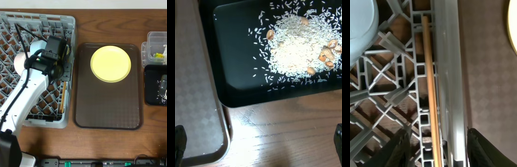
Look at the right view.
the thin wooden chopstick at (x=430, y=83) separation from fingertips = 10 centimetres.
